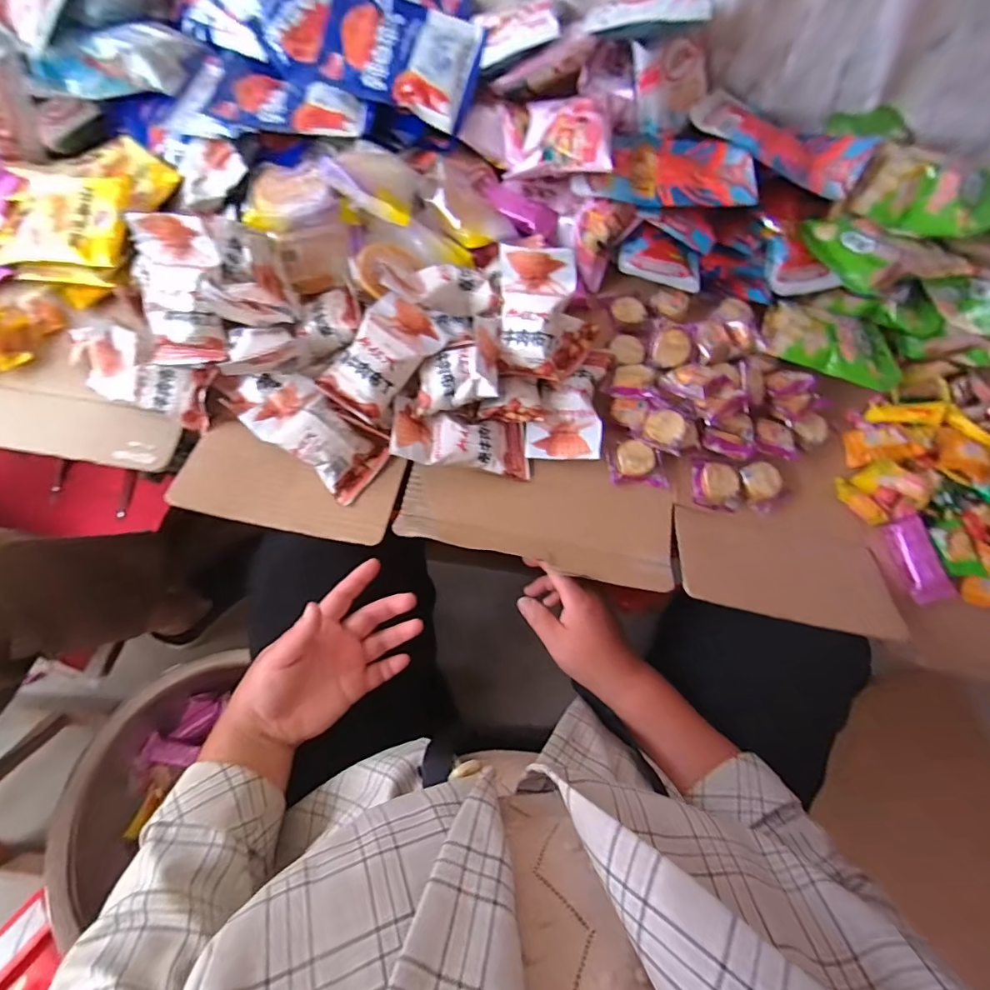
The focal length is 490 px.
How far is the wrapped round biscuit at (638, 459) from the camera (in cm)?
52.6
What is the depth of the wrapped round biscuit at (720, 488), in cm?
52.4
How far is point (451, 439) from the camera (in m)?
0.495
